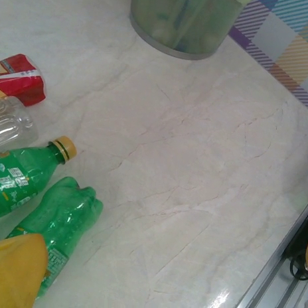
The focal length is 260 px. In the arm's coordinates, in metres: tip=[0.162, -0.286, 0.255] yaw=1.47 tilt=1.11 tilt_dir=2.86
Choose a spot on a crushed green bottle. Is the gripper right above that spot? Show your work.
Crushed green bottle: pixel (58, 221)
Spot straight below the gripper: (99, 305)
Error right in the image ≈ -0.055 m
Error up in the image ≈ 0.066 m
Image right, in the arm's axes = (cos(yaw), sin(yaw)) = (cos(1.47), sin(1.47)) = (0.101, 0.995)
Image up, in the arm's axes = (-sin(yaw), cos(yaw)) = (-0.995, 0.101)
Move = error right * image right + error up * image up = -0.055 * (0.101, 0.995) + 0.066 * (-0.995, 0.101) = (-0.071, -0.048) m
Target = tip + move = (0.162, -0.286) + (-0.071, -0.048) = (0.091, -0.334) m
Distance to move = sqrt((-0.071)^2 + (-0.048)^2) = 0.086 m
Lined up (within 0.02 m)? 0.086 >= 0.02, so no
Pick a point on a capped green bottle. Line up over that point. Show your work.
Capped green bottle: pixel (12, 182)
Spot straight below the gripper: (99, 305)
Error right in the image ≈ -0.107 m
Error up in the image ≈ 0.099 m
Image right, in the arm's axes = (cos(yaw), sin(yaw)) = (cos(1.47), sin(1.47)) = (0.101, 0.995)
Image up, in the arm's axes = (-sin(yaw), cos(yaw)) = (-0.995, 0.101)
Move = error right * image right + error up * image up = -0.107 * (0.101, 0.995) + 0.099 * (-0.995, 0.101) = (-0.109, -0.096) m
Target = tip + move = (0.162, -0.286) + (-0.109, -0.096) = (0.053, -0.382) m
Distance to move = sqrt((-0.109)^2 + (-0.096)^2) = 0.145 m
Lined up before the move (within 0.02 m)? 0.145 >= 0.02, so no
